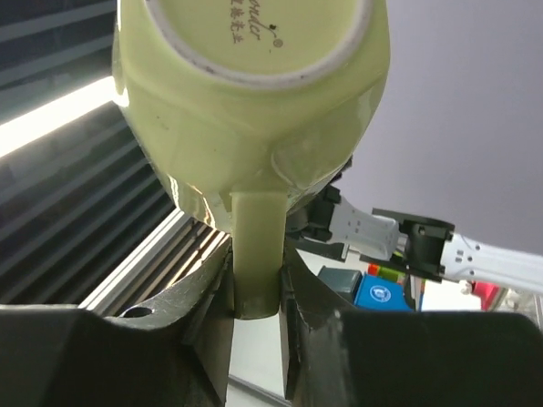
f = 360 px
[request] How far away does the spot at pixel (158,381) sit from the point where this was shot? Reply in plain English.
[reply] Looks like 5.7 cm.
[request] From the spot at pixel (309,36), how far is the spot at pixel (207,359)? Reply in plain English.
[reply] roughly 8.4 cm
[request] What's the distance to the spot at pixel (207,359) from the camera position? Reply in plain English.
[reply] I'd estimate 9.1 cm.
